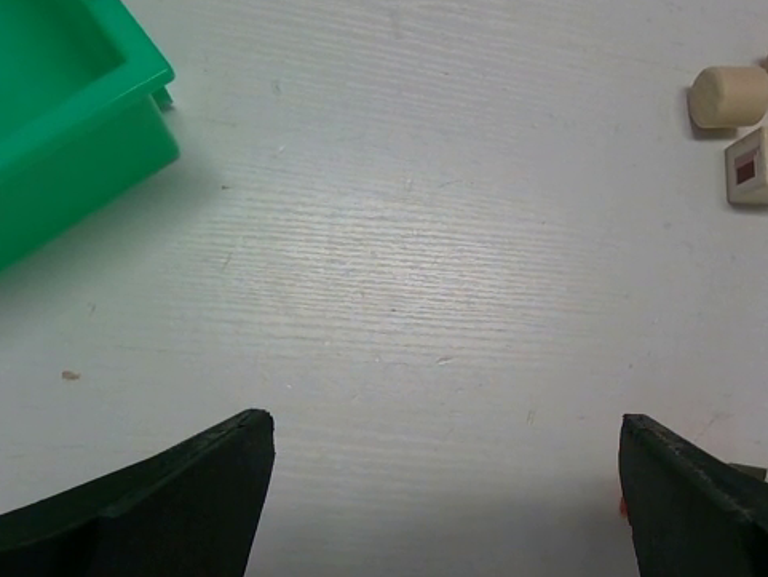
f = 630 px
Input: is the green plastic bin at (56, 79) left of the jaws
Yes or no?
Output: Yes
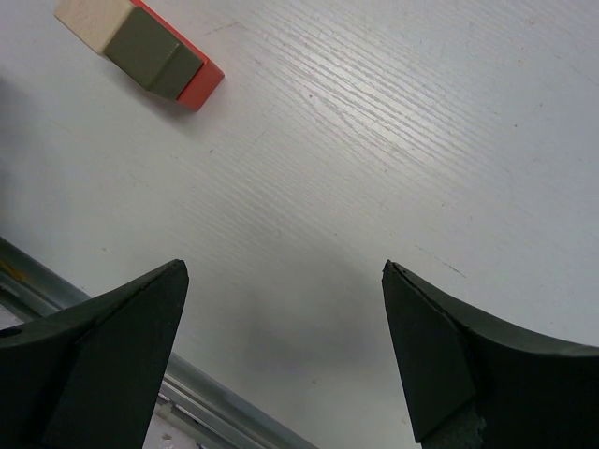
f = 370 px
Input: is the pale beige wooden cube at (94, 19) left of the jaws
Yes or no?
Output: Yes
